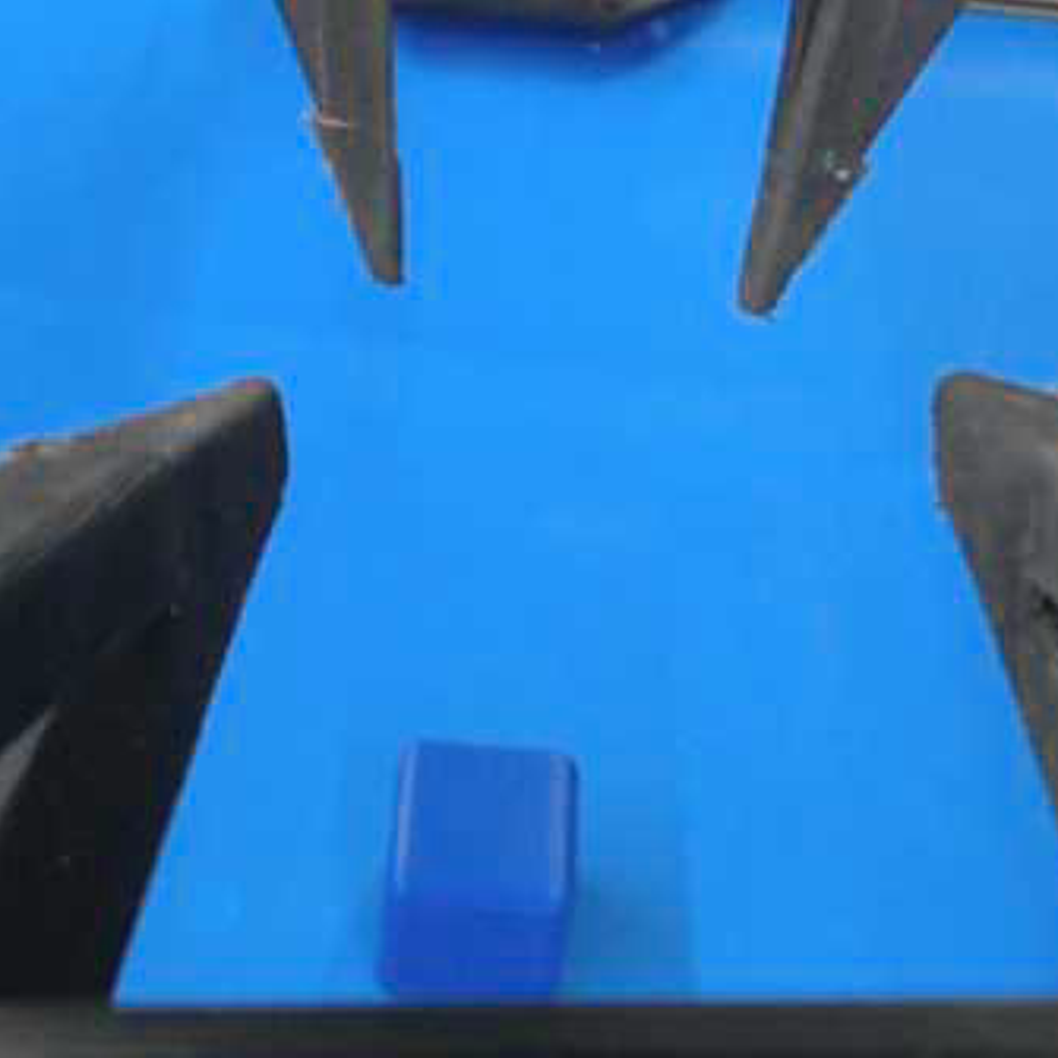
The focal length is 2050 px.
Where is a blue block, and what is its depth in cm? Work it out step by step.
Position in the image: (478, 863)
Endpoints: (387, 868), (575, 883)
Apparent size = √((575 − 387)² + (883 − 868)²) = 189 px
Real size ≈ 3.8 cm
Depth = focal length × real size / apparent size = 2050 × 3.8 / 189 = 41.2 cm
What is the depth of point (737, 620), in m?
0.539
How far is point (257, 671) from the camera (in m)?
0.498
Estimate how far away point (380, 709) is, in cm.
49.6
